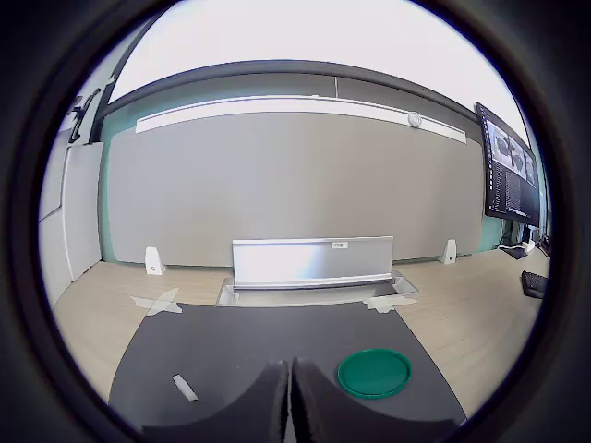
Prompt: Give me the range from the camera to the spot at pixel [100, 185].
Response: about 46.5 centimeters

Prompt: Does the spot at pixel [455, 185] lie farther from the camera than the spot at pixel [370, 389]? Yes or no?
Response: yes

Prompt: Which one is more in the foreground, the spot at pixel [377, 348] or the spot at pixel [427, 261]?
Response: the spot at pixel [377, 348]

